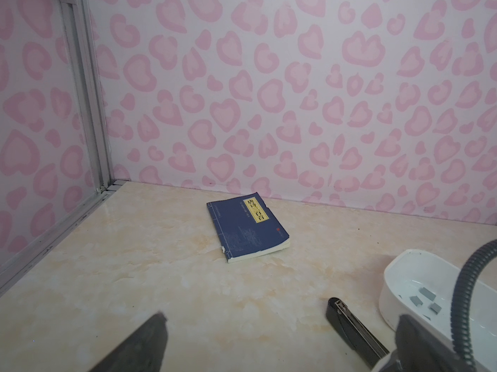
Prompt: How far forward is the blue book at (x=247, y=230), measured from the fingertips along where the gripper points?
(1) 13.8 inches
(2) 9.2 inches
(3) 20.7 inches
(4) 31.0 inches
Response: 1

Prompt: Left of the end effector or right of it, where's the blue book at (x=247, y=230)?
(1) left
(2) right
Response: 1

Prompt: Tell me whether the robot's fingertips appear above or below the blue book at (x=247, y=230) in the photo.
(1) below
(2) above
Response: 1

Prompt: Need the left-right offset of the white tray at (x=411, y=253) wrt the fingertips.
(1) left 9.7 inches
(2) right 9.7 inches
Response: 2

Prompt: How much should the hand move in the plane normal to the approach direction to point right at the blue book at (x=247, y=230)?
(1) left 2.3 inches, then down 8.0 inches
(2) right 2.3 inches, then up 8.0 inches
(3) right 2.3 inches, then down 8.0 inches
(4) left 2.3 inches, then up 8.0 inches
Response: 1

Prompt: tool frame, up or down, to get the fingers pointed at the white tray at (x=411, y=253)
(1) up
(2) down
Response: 2

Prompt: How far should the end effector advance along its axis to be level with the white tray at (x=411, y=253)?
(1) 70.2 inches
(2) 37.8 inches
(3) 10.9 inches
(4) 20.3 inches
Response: 3

